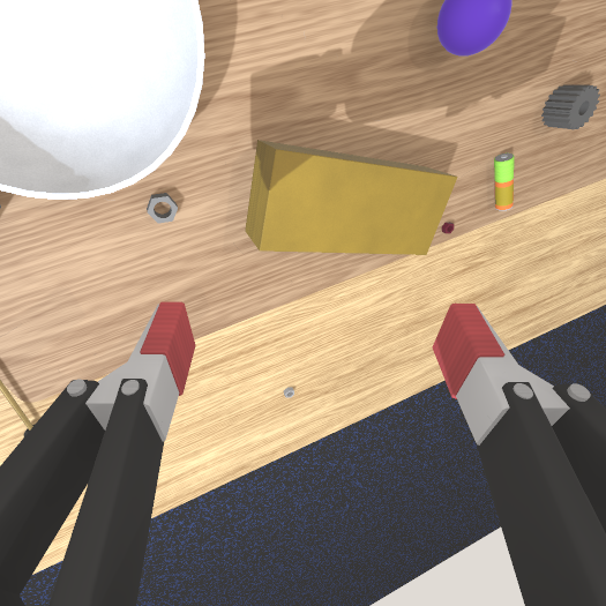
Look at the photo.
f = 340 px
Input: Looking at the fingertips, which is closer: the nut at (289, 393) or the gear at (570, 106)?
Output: nut
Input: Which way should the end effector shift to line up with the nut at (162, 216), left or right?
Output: left
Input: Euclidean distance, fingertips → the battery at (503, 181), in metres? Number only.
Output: 0.268
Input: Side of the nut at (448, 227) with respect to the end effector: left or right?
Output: right
